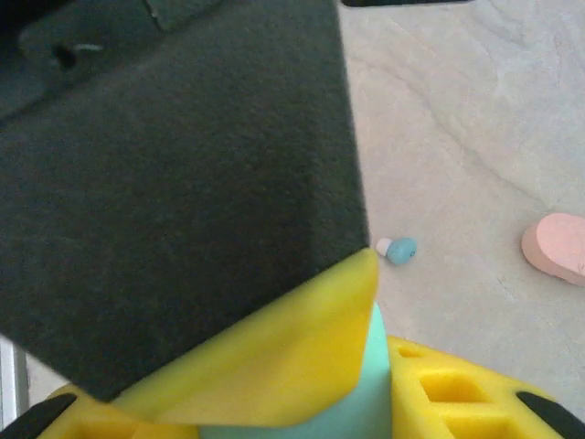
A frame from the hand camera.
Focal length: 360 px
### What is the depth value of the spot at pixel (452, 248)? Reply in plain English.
The camera is separated from the spot at pixel (452, 248) by 26.3 cm.

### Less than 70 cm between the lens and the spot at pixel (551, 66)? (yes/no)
yes

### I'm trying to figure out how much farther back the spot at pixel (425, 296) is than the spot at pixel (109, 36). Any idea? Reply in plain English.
The distance from the camera to the spot at pixel (425, 296) minus the distance to the spot at pixel (109, 36) comes out to 20.5 cm.

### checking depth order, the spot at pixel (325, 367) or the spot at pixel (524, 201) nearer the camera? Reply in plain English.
Measured from the camera, the closer of the spot at pixel (325, 367) and the spot at pixel (524, 201) is the spot at pixel (325, 367).

